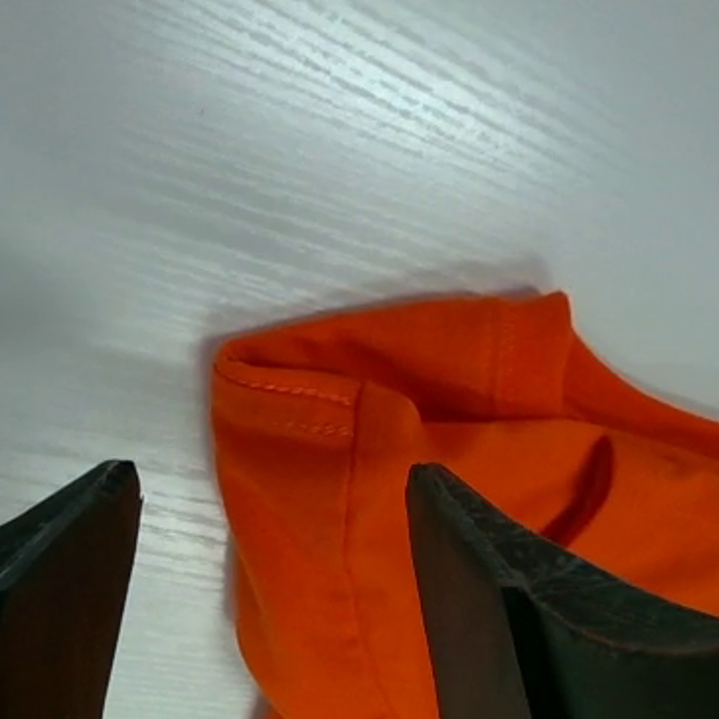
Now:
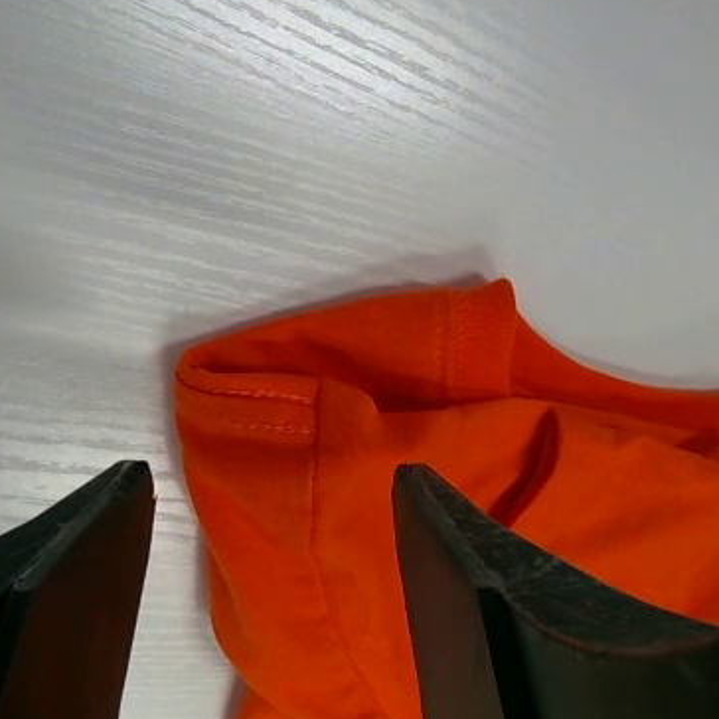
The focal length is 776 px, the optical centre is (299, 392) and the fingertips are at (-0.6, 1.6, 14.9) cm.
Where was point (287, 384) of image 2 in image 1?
[327, 383]
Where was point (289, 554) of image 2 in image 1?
[320, 564]
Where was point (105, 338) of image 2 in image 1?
[145, 327]
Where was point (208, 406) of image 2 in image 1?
[244, 400]
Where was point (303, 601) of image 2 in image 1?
[332, 618]
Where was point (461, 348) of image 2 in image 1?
[511, 361]
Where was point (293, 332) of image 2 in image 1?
[336, 332]
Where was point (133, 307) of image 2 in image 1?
[176, 297]
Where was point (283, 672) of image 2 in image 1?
[308, 694]
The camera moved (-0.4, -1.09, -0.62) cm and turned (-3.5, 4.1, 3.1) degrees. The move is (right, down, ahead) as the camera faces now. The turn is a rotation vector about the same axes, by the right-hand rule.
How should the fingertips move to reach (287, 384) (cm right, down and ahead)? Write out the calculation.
In image 1: (327, 383)
Lens distortion: small
Without the rotation = (327, 383) rotated by (3.5, -4.1, -3.1) degrees = (270, 335)
Disparity in y = 335 - 384 = -49 px
Pixels from centre = 335 - 392 = -57 px
Depth = (focal length * move down - pixels from centre * move ahead) / disparity = (776 * (-1.09) - (-57) * (-0.62)) / (-49) = (-845.84 - 35.34) / (-49) = -881.18 / (-49) = 18.0 cm
Right of the camera = (x - centre x) * depth / focal length = (287 - 299) * 18.0 / 776 = -0.3 cm
Down from the camera = (y - centre y) * depth / focal length = (384 - 392) * 18.0 / 776 = -0.2 cm
Offset = (right, down, depth) - fingertips = (-0.3, -0.2, 18.0) - (-0.6, 1.6, 14.9) = (0.3, -1.8, 3.1) cm
If I closed now, would that point be between the fingertips? no
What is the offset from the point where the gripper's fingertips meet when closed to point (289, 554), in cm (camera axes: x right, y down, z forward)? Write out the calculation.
In image 1: (320, 564)
Lens distortion: small
Without the rotation = (320, 564) rotated by (3.5, -4.1, -3.1) degrees = (272, 515)
Disparity in y = 515 - 554 = -39 px
Pixels from centre = 515 - 392 = 123 px
Depth = (focal length * move down - pixels from centre * move ahead) / disparity = (776 * (-1.09) - 123 * (-0.62)) / (-39) = (-845.84 - (-76.26)) / (-39) = -769.58 / (-39) = 19.7 cm
Right of the camera = (x - centre x) * depth / focal length = (289 - 299) * 19.7 / 776 = -0.3 cm
Down from the camera = (y - centre y) * depth / focal length = (554 - 392) * 19.7 / 776 = 4.1 cm
Offset = (right, down, depth) - fingertips = (-0.3, 4.1, 19.7) - (-0.6, 1.6, 14.9) = (0.3, 2.5, 4.8) cm
If I closed now, would that point be between the fingertips? no
